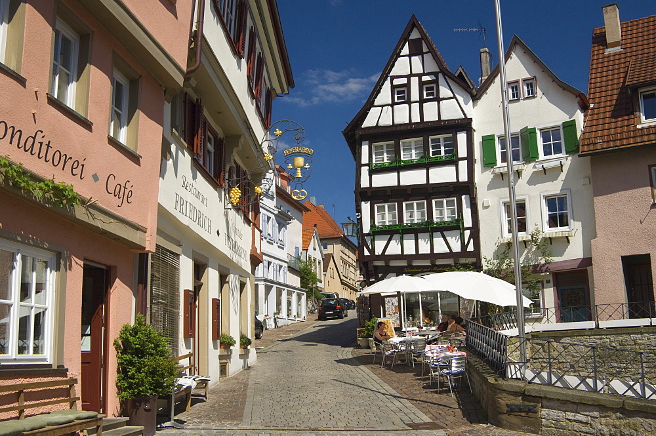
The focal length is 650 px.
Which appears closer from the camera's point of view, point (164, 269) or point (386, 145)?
point (164, 269)

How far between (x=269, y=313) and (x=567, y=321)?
1908 cm

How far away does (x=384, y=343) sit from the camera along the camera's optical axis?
1769 cm

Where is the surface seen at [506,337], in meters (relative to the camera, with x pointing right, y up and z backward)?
(2.98, -1.99, -10.91)

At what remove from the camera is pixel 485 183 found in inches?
1017

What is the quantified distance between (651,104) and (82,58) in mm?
20621

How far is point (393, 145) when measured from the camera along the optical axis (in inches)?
1056

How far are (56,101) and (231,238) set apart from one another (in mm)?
9497

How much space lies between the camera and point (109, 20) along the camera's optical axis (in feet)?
26.8

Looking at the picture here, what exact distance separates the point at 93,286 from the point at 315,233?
49.2m

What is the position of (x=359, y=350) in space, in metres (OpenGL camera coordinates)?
(1.07, -4.56, -22.52)

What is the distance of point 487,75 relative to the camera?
102 feet

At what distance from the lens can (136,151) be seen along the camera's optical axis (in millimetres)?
9203

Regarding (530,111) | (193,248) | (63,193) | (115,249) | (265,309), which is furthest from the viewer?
(265,309)

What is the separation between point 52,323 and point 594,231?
66.7 feet

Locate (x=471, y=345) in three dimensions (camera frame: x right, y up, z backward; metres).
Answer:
(3.27, -2.89, -14.83)

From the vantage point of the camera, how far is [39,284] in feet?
23.5

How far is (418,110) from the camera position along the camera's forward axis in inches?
1048

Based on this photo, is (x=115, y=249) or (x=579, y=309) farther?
(x=579, y=309)

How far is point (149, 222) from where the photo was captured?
31.3 feet

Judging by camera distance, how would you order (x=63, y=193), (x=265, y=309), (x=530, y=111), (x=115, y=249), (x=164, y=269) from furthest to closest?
(x=265, y=309), (x=530, y=111), (x=164, y=269), (x=115, y=249), (x=63, y=193)

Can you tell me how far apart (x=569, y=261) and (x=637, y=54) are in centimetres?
840

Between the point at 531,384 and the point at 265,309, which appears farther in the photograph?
the point at 265,309
